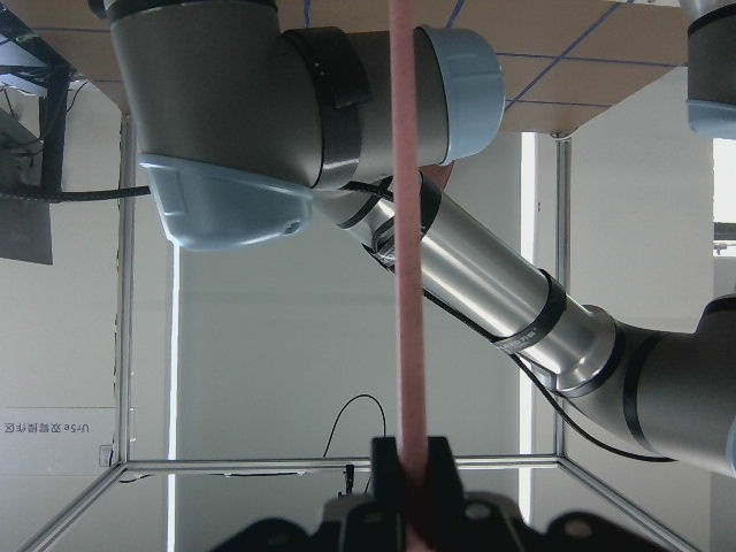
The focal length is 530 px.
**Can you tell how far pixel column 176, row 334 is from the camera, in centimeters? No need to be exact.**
259 centimeters

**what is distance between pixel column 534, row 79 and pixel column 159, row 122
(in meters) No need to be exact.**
1.05 meters

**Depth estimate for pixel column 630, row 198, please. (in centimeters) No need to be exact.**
271 centimeters

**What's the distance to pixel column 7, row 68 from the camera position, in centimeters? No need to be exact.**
113 centimeters

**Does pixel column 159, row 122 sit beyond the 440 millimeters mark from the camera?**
no

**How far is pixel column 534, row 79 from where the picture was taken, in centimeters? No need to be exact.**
112 centimeters

